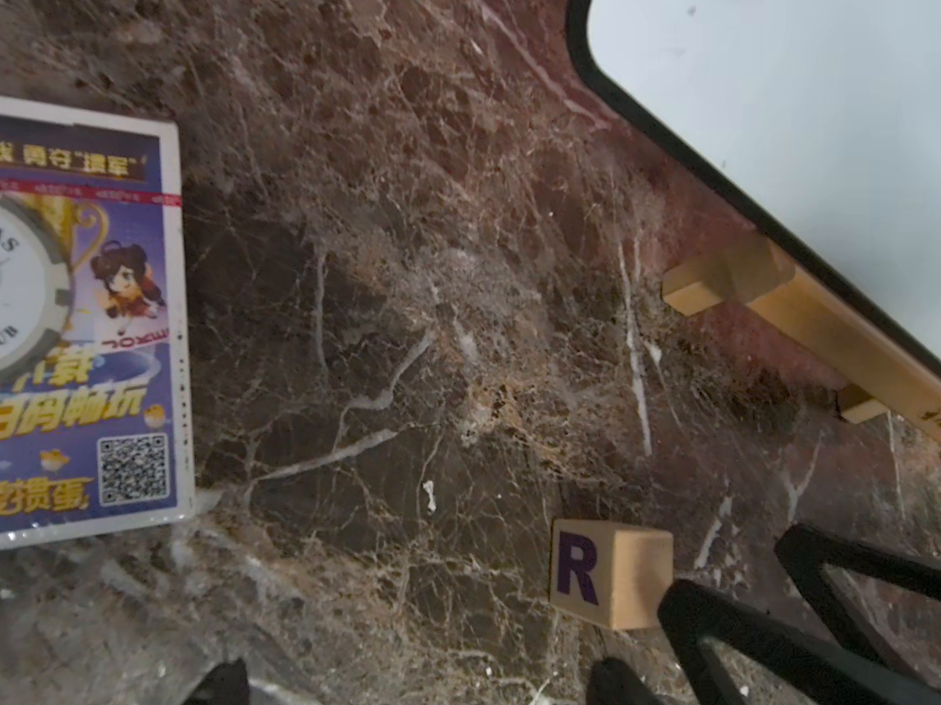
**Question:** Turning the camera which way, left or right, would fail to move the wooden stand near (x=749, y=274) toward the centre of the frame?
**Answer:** left

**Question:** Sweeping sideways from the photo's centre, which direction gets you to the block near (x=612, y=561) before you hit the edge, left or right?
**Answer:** right

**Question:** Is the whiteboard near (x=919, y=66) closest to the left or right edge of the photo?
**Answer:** right

